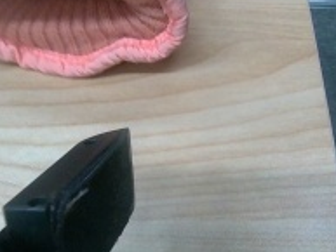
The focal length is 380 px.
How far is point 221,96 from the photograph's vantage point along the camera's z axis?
0.150 meters

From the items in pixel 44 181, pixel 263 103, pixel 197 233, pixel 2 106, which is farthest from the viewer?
pixel 2 106

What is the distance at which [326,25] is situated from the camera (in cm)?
107.8

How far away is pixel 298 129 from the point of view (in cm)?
13.5

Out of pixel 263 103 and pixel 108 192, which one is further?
pixel 263 103

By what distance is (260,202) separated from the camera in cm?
12.0

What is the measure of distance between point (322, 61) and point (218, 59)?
93.2 cm

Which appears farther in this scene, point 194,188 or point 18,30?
point 18,30

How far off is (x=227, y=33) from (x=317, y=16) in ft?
3.520

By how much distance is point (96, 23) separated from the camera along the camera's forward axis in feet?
0.503

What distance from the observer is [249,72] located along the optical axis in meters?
0.157

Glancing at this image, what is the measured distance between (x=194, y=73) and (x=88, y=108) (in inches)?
1.75

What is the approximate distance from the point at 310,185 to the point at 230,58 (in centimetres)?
6.9

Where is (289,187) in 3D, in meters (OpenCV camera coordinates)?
(0.041, 0.020, 0.121)

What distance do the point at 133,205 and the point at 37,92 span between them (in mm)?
88

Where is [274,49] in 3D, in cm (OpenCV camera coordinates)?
(4.7, -3.4, 16.3)

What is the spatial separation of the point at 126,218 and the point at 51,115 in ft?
0.255

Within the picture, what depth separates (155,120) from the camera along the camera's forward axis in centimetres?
14.8

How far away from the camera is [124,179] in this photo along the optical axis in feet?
0.304

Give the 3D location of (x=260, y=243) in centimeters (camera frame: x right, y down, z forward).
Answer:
(2.8, 3.6, 11.2)

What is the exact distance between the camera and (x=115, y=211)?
88 mm

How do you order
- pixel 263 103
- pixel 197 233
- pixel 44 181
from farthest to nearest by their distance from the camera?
pixel 263 103 > pixel 197 233 > pixel 44 181

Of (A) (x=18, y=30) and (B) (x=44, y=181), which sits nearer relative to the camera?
(B) (x=44, y=181)
